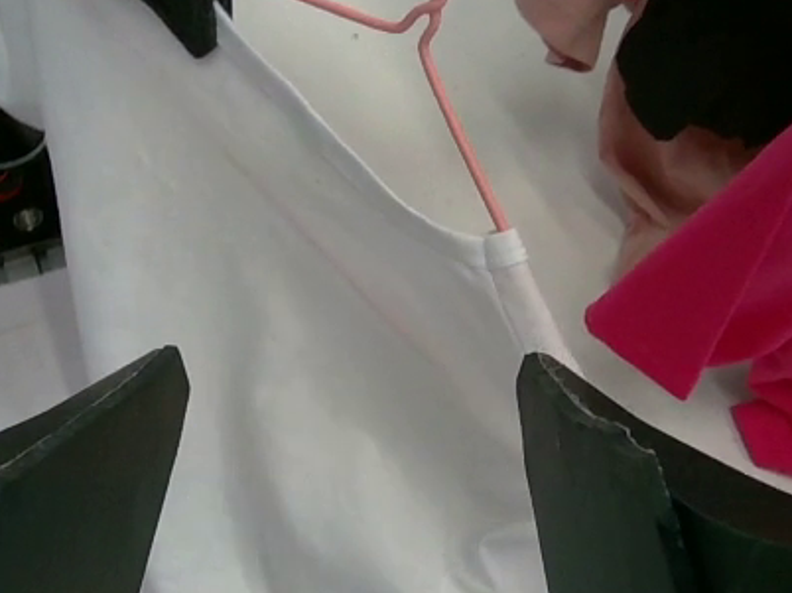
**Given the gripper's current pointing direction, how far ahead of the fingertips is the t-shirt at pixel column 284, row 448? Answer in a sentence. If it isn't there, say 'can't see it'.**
To be level with the t-shirt at pixel column 284, row 448, the gripper must still advance 4.1 in.

